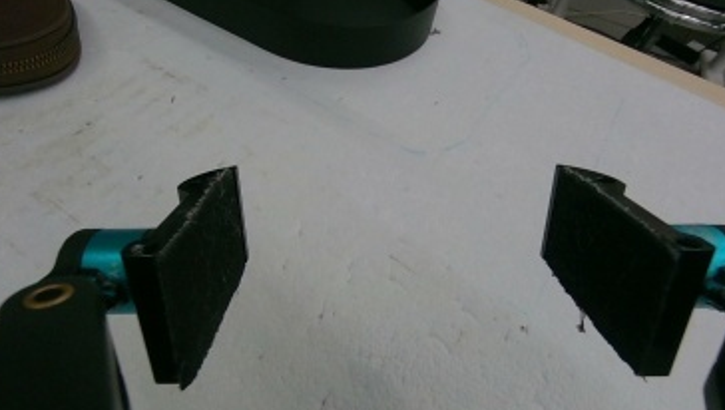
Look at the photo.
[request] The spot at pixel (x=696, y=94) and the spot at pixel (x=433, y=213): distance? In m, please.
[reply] Best guess: 0.256 meters.
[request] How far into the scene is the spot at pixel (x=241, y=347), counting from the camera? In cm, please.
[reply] 16.2 centimeters or so.
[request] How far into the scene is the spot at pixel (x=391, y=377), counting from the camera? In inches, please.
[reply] Maybe 6.4 inches.
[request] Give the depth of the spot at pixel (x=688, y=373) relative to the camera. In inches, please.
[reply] About 7.0 inches.
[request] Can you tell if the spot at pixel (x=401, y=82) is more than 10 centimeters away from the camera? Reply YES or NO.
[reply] YES
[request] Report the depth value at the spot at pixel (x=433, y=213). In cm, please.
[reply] Depth: 21.5 centimeters.
